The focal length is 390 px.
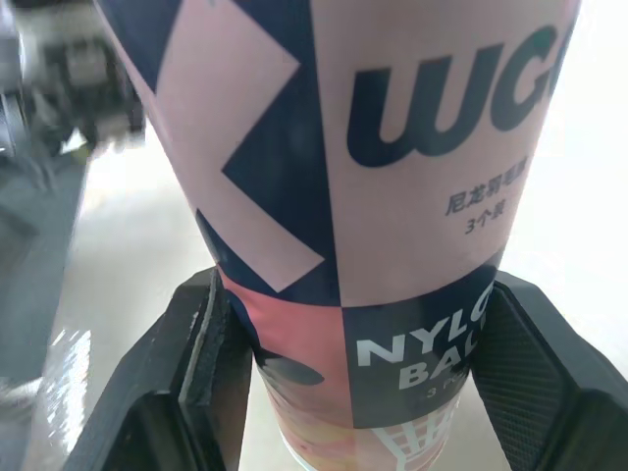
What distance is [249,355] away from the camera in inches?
2.95

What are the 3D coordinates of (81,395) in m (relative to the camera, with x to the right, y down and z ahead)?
(-0.115, 0.079, 0.191)

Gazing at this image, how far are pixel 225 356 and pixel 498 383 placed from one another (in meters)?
0.050

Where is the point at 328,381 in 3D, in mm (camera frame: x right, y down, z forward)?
(3, 24, 66)

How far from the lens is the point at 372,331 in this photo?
58mm

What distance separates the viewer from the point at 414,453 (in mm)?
84

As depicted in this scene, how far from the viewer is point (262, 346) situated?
68 millimetres

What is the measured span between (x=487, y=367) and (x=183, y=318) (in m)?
0.057

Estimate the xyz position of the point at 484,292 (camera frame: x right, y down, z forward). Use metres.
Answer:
(0.029, 0.009, 0.064)

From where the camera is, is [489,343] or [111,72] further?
[111,72]

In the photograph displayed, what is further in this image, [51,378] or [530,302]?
[51,378]

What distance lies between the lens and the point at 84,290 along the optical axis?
250 millimetres

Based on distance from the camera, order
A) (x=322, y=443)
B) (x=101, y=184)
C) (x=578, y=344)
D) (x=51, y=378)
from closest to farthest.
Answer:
(x=578, y=344) < (x=322, y=443) < (x=51, y=378) < (x=101, y=184)

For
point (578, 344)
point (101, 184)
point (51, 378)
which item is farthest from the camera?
point (101, 184)

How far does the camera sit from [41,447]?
174mm

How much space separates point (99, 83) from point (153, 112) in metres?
0.192

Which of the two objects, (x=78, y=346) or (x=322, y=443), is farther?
(x=78, y=346)

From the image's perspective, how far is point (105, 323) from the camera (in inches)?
8.88

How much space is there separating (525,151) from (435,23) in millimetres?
25

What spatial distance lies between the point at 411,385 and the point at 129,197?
0.328m

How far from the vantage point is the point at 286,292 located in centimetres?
5.7

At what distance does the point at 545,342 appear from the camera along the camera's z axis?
60 mm
